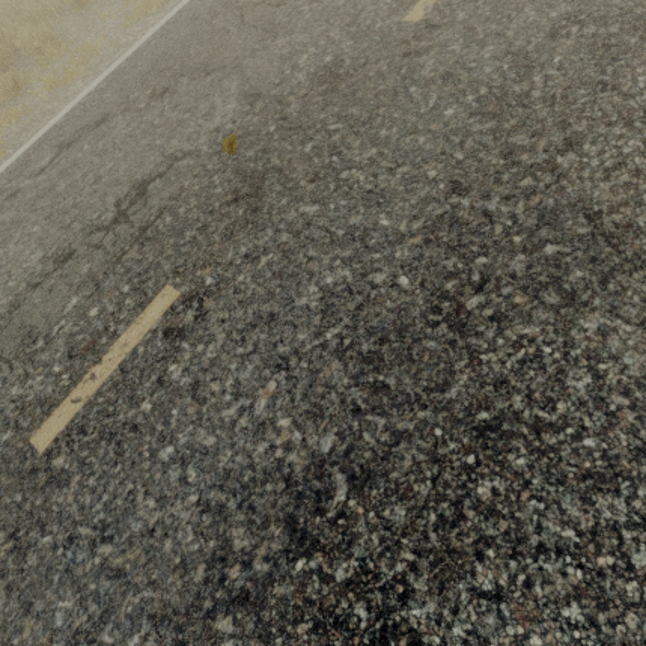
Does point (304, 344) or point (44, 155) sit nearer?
point (304, 344)

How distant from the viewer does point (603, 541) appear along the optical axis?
2.44m

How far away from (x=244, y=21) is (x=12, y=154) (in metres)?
3.29

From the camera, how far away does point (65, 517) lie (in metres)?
2.91

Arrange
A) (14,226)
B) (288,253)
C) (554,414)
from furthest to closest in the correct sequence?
(14,226)
(288,253)
(554,414)

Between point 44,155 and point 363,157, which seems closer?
point 363,157

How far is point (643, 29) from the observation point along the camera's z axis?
4.00m

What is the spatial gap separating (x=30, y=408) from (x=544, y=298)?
3590 mm

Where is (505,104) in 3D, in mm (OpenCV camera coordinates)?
(1388, -1705, 3890)

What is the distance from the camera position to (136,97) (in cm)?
536

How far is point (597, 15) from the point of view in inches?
164

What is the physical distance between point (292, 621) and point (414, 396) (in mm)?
1341

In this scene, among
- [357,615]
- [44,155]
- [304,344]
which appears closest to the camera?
[357,615]

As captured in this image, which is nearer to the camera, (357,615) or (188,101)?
(357,615)

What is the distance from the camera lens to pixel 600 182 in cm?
339

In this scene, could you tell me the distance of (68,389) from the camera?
3.39 metres

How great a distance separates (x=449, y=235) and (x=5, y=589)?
361 cm

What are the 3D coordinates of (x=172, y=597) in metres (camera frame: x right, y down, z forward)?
(-0.83, 1.49, 2.59)

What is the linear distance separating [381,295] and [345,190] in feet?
3.39

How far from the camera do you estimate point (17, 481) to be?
310 cm

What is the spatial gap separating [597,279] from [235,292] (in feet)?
7.58

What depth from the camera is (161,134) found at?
479 centimetres

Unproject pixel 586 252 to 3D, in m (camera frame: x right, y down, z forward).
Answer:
(1.59, -0.44, 3.16)
